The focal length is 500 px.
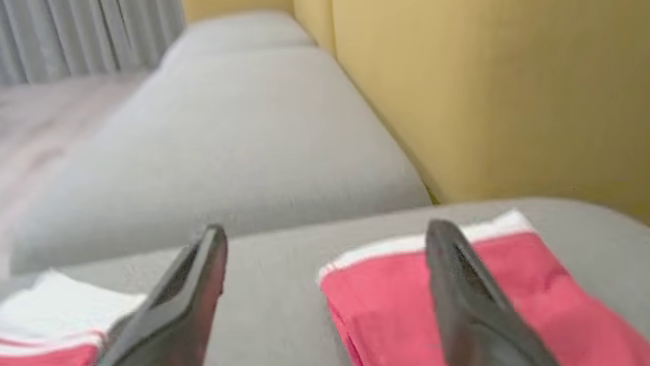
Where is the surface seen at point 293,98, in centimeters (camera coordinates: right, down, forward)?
(-6.2, -16.3, 97.4)

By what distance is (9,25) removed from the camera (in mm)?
3274

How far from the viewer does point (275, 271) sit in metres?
0.406

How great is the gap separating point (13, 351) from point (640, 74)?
0.669 metres

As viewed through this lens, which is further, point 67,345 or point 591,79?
point 591,79

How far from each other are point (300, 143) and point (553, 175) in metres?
0.342

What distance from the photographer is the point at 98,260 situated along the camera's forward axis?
0.615 m

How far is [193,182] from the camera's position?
0.663 m

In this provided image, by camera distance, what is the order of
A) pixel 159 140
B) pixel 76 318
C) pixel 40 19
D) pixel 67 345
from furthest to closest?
1. pixel 40 19
2. pixel 159 140
3. pixel 76 318
4. pixel 67 345

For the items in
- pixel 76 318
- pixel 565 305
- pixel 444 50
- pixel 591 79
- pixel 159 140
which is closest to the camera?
pixel 565 305

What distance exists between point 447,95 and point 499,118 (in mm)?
92

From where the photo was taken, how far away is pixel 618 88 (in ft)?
1.909

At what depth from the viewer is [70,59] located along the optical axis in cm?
341.1

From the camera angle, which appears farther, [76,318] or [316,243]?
[316,243]

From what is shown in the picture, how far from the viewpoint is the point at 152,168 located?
2.307ft

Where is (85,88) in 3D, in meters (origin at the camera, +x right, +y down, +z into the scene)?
(-1.443, -0.565, 3.020)

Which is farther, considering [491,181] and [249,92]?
[249,92]

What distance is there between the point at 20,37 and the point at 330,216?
11.503 ft

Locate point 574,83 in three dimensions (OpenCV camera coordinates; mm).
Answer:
(284, -112, 575)

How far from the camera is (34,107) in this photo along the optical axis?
2.753 m

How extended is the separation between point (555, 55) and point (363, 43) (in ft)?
2.081

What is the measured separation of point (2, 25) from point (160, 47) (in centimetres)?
101.4

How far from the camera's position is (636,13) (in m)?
0.551
